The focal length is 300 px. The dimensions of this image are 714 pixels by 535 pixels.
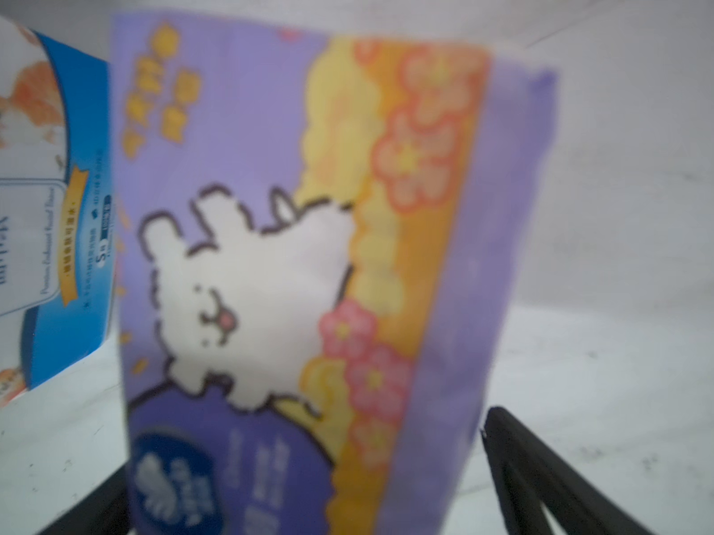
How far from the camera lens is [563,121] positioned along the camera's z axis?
11.6cm

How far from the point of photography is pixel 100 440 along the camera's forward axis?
17.4 centimetres

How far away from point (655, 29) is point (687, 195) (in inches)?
2.27

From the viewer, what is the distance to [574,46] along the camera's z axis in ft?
0.361

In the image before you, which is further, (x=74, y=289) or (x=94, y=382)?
(x=94, y=382)

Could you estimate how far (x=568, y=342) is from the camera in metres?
0.137

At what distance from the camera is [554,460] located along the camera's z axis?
7.4cm

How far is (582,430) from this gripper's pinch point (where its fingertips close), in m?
0.120

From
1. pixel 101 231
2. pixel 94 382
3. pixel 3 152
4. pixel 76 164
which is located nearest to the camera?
pixel 3 152

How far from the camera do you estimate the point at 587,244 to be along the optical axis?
0.126 m

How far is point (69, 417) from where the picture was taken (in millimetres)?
172

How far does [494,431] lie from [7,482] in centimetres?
29.6

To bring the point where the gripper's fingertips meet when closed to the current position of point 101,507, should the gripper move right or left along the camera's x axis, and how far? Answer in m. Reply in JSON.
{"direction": "left", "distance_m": 0.047}

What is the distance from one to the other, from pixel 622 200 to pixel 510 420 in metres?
0.095

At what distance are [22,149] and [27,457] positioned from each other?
0.653 feet

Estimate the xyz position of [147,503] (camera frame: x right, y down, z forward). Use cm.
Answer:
(-3.9, 4.1, 5.6)

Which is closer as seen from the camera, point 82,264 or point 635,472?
point 82,264

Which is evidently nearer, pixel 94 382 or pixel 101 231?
pixel 101 231

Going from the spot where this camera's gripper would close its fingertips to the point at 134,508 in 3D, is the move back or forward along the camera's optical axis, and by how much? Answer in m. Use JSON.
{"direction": "back", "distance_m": 0.040}

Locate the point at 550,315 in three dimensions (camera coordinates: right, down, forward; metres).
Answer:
(0.084, 0.019, 0.135)

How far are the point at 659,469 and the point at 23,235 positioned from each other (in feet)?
0.903

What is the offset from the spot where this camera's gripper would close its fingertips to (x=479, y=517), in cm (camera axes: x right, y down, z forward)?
(6.7, 7.3, 6.5)

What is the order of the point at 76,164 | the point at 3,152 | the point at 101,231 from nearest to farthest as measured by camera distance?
the point at 3,152, the point at 76,164, the point at 101,231

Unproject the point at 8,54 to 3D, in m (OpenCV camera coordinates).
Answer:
(-0.103, -0.058, 0.081)

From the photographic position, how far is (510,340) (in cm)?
13.9

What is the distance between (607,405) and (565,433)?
0.070 ft

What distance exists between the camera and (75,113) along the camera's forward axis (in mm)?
102
